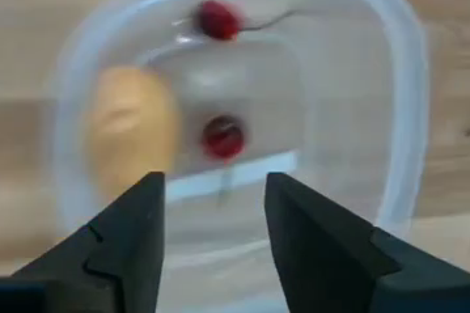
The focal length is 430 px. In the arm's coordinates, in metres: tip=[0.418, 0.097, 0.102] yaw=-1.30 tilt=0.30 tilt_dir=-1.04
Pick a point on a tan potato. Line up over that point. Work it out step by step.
Tan potato: pixel (134, 114)
Spot straight below the gripper: (159, 121)
Gap right in the picture ≈ -0.011 m
Gap up in the picture ≈ 0.005 m
Picture right, in the arm's axes = (cos(yaw), sin(yaw)) = (cos(-1.30), sin(-1.30)) = (0.267, -0.964)
Picture up, in the arm's axes = (-sin(yaw), cos(yaw)) = (0.964, 0.267)
Move = gap right × picture right + gap up × picture up = -0.011 × (0.267, -0.964) + 0.005 × (0.964, 0.267) = (0.002, 0.012) m
Target = tip + move = (0.418, 0.097) + (0.002, 0.012) = (0.420, 0.109) m
Length of the move = √(0.002² + 0.012²) = 0.012 m
Lined up before moving (within 0.02 m)? 0.012 < 0.02, so yes
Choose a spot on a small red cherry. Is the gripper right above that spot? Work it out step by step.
Small red cherry: pixel (215, 16)
Spot straight below the gripper: (159, 121)
Gap right in the picture ≈ 0.037 m
Gap up in the picture ≈ 0.042 m
Picture right, in the arm's axes = (cos(yaw), sin(yaw)) = (cos(-1.30), sin(-1.30)) = (0.267, -0.964)
Picture up, in the arm's axes = (-sin(yaw), cos(yaw)) = (0.964, 0.267)
Move = gap right × picture right + gap up × picture up = 0.037 × (0.267, -0.964) + 0.042 × (0.964, 0.267) = (0.050, -0.024) m
Target = tip + move = (0.418, 0.097) + (0.050, -0.024) = (0.468, 0.073) m
Length of the move = √(0.050² + (-0.024)²) = 0.055 m
Lined up (within 0.02 m)? 0.055 ≥ 0.02, so no
